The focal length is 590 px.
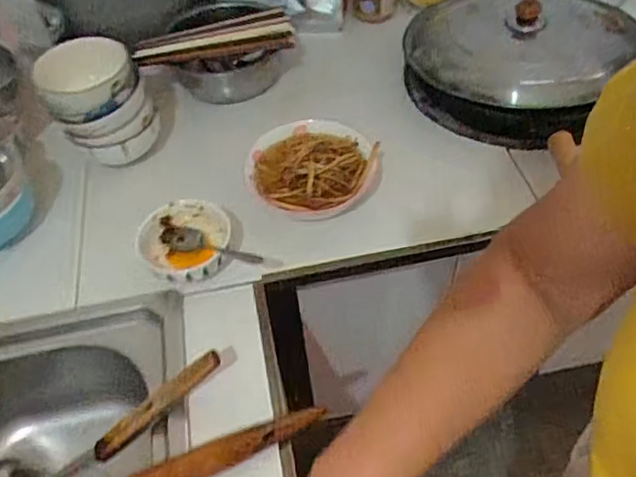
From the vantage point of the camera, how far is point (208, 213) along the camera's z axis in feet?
2.390

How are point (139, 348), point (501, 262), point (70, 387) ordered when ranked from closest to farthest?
1. point (501, 262)
2. point (139, 348)
3. point (70, 387)

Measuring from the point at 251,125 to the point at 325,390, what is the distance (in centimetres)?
47.7

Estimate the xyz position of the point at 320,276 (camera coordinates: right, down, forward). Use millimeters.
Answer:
(3, 46, 731)

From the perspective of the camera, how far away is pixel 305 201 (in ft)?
2.432

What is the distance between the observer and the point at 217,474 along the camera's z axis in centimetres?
56.4

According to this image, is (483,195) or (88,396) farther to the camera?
(483,195)

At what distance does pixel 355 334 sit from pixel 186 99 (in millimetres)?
470

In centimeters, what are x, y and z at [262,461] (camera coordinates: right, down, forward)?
(-5.4, 21.7, 57.3)

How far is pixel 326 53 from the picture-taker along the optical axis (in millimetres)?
991

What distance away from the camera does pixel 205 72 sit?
906mm

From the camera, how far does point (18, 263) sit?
776 millimetres

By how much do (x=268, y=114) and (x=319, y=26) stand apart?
0.190 metres

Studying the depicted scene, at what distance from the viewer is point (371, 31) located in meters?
1.051

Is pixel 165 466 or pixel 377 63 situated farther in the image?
pixel 377 63

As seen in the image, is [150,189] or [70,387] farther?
[150,189]

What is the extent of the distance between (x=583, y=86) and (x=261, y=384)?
0.609 metres

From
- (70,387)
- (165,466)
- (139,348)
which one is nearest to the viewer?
(165,466)

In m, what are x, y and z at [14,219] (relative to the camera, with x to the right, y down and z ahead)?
(-0.374, -0.023, 0.726)

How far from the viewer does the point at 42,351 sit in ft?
2.245

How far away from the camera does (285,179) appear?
76.1 cm

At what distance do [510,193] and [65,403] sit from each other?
66.4 centimetres

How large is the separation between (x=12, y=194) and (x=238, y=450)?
1.386 feet
